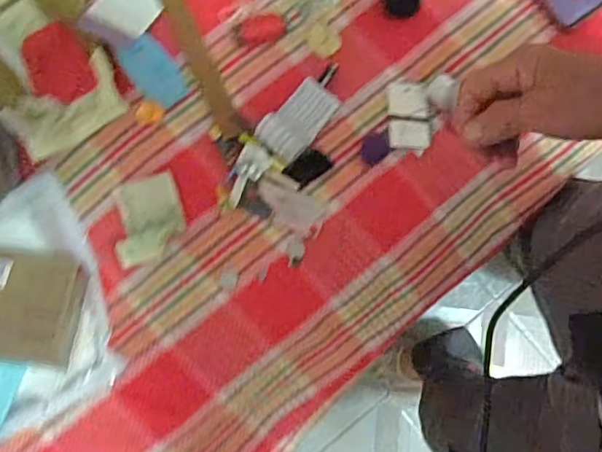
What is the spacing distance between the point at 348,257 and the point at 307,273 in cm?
4.7

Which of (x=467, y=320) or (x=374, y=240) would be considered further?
(x=467, y=320)

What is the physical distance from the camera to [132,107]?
587 mm

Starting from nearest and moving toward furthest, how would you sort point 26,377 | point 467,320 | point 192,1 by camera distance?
point 26,377 < point 192,1 < point 467,320

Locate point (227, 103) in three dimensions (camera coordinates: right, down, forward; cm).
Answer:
(-7.9, -13.0, 60.2)

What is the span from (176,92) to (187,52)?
4.7 centimetres

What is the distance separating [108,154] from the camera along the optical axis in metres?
0.592

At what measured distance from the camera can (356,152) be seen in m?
0.595

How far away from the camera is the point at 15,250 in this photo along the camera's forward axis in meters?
0.575

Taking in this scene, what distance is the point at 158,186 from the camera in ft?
1.907

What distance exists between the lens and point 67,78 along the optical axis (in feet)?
1.920

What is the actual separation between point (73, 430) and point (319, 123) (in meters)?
0.391

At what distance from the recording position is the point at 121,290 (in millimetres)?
585

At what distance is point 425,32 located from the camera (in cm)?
62.3

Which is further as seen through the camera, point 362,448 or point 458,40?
point 362,448

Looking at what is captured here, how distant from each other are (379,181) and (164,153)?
22.7 cm

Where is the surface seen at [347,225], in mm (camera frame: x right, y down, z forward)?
(49, 0, 596)

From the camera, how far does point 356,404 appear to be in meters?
1.207

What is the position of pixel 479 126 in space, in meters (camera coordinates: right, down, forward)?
(0.129, -0.072, 0.407)

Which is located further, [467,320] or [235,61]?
[467,320]

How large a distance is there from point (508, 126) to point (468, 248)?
26.0 cm

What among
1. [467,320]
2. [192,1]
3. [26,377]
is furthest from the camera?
[467,320]

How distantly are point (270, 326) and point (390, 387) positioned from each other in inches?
27.49
